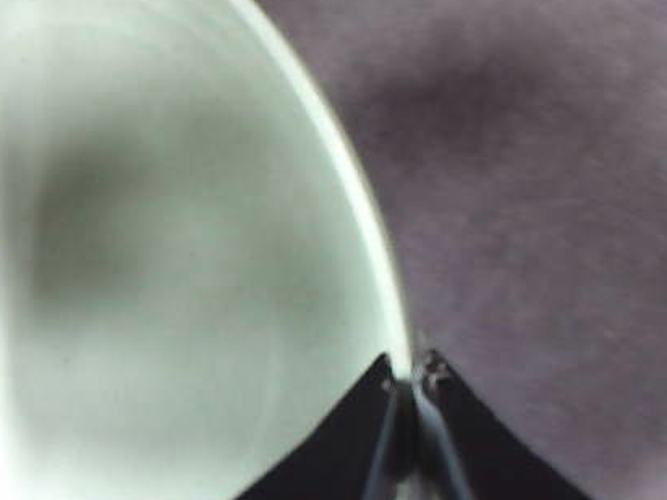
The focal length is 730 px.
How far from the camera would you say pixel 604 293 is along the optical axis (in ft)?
0.85

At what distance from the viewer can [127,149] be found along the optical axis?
0.18 m

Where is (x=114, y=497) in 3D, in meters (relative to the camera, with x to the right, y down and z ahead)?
(-0.053, 0.061, 0.189)

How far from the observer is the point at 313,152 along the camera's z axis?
15.4cm

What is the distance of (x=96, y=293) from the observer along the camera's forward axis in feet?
0.64

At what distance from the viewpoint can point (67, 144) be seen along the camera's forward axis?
19.2 centimetres

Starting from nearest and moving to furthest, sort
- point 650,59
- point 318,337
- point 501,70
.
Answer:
1. point 318,337
2. point 650,59
3. point 501,70

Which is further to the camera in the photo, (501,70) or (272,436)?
(501,70)

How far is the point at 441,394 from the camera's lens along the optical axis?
0.366 feet

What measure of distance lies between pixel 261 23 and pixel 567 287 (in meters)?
0.17

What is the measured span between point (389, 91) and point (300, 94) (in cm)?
19.0

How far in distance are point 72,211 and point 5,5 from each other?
5.1 centimetres

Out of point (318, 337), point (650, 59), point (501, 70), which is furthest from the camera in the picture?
point (501, 70)

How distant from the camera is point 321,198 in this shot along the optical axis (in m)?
0.16

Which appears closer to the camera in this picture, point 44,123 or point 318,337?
point 318,337

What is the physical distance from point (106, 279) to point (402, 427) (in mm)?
104

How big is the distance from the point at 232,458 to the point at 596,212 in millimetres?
163

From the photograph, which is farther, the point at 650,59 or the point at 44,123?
the point at 650,59

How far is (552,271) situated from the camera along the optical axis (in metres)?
0.27

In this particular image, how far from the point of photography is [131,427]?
0.19 metres

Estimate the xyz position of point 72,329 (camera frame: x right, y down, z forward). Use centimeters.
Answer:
(-6.6, 2.0, 19.7)

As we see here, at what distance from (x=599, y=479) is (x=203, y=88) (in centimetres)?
18.8

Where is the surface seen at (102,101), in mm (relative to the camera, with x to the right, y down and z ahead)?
(-55, -36, 183)
